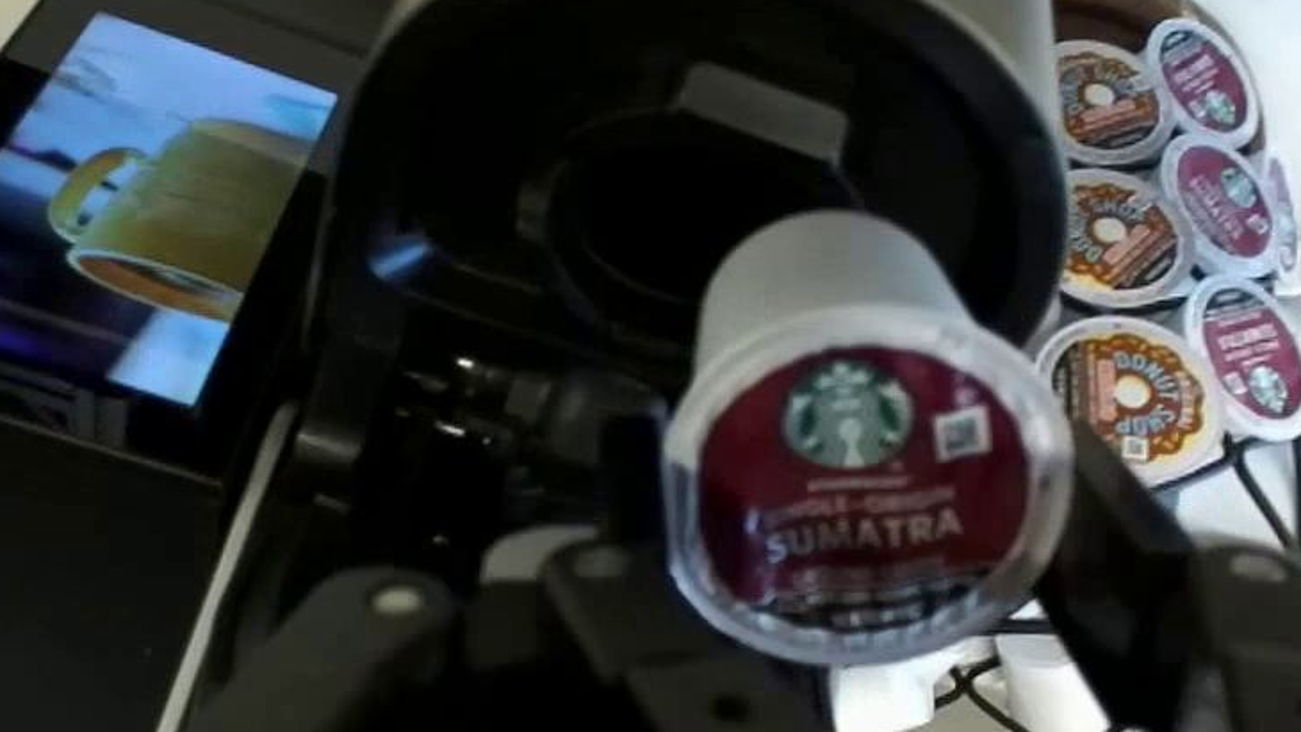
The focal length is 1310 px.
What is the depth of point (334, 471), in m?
0.240
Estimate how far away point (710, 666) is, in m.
0.101
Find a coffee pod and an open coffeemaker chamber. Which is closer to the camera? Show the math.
Coffee pod: pixel (870, 479), depth ≈ 14.6 cm
Open coffeemaker chamber: pixel (667, 205), depth ≈ 22.2 cm
Compare the depths: 14.6 < 22.2
Closer to the camera: coffee pod
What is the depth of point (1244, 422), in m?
0.373
